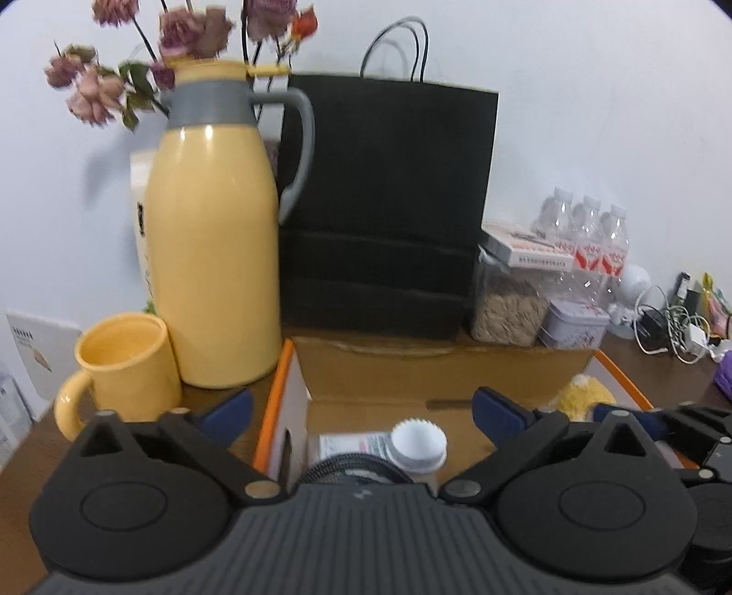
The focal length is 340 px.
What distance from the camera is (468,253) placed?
1.304ft

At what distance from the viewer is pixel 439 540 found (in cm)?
4.4

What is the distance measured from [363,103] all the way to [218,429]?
1.200 feet

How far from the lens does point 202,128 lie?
23.4 centimetres

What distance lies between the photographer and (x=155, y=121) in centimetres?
42.9

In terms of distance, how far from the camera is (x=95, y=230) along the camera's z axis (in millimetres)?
503

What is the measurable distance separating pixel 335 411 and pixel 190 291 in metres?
0.169

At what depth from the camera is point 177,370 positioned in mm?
289

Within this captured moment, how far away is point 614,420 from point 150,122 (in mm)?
651

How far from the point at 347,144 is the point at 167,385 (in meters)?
0.316

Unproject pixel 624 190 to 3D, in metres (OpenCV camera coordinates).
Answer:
(0.460, -0.202, 0.448)

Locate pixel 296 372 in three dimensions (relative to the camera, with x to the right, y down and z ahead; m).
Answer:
(-0.056, 0.056, 0.277)

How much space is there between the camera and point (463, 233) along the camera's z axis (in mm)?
388

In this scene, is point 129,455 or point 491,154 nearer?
point 129,455

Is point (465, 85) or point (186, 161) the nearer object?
point (186, 161)

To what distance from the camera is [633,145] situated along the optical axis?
411mm

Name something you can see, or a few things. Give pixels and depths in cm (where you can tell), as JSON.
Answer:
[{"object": "white-capped bottle", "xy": [419, 441], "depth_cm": 20.2}, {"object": "yellow plush toy", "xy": [581, 393], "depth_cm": 21.9}, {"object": "black paper bag", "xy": [389, 206], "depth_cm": 38.6}, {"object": "yellow thermos jug", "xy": [214, 256], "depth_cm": 26.6}, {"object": "yellow mug", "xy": [123, 361]}, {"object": "open cardboard box", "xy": [379, 366], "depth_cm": 29.6}]
